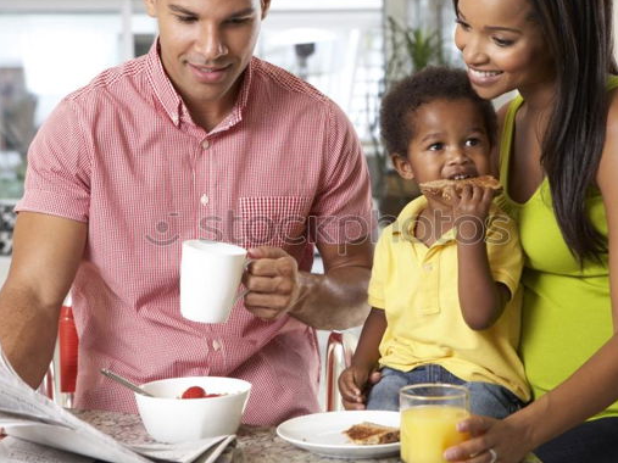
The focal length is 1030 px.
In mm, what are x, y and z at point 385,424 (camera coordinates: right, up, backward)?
(107, -268, -1431)

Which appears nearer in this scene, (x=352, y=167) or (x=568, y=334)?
(x=568, y=334)

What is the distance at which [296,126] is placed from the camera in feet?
6.82

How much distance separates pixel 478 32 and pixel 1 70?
8.47 meters

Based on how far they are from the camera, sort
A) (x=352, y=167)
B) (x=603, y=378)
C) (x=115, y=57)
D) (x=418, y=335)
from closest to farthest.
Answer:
(x=603, y=378) → (x=418, y=335) → (x=352, y=167) → (x=115, y=57)

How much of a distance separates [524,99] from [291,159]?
1.62ft

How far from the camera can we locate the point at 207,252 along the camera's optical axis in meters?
1.48

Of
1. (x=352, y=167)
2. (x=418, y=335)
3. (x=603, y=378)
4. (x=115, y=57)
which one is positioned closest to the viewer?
(x=603, y=378)

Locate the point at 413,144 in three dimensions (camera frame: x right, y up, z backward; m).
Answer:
(0.20, 0.17, -1.95)

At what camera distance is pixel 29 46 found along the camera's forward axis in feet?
31.0

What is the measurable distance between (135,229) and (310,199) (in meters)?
0.35

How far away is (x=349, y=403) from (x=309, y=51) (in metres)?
8.58

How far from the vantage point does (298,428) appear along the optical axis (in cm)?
141

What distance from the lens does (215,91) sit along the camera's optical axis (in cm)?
191

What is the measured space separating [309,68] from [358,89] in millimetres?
535

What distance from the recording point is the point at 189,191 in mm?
1984

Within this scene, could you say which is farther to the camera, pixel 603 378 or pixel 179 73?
pixel 179 73

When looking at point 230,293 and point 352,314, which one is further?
point 352,314

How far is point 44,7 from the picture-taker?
9.43 m

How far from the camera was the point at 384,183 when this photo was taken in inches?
341

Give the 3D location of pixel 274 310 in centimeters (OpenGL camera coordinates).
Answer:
(-6, -13, -172)

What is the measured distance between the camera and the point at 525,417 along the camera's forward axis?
4.34 ft

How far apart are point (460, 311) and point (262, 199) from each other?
0.47 meters
